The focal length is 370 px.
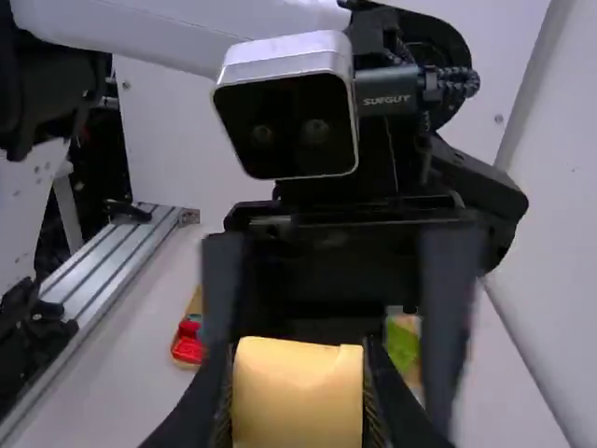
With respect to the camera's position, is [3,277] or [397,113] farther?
[3,277]

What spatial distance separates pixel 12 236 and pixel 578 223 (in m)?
0.687

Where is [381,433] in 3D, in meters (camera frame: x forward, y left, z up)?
(0.067, -0.015, -0.038)

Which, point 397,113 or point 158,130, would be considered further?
point 158,130

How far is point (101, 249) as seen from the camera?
0.688m

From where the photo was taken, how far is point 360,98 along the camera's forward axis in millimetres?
110

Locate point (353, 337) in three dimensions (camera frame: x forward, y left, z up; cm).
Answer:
(15.8, -2.3, -4.7)

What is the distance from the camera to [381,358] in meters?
0.079

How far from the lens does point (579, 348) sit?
0.500 meters

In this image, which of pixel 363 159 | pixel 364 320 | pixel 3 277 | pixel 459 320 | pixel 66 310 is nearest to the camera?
pixel 459 320

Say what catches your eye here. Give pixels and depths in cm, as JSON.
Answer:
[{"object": "block", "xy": [297, 393], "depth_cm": 7.9}]

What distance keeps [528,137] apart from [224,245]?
0.745 m

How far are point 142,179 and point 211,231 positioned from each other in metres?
0.197

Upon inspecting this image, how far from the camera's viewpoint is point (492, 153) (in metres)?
0.741

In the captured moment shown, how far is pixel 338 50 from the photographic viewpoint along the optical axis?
0.103 m

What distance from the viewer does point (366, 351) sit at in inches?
3.28

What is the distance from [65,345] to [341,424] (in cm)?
54.1

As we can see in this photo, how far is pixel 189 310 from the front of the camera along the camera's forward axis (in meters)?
0.609
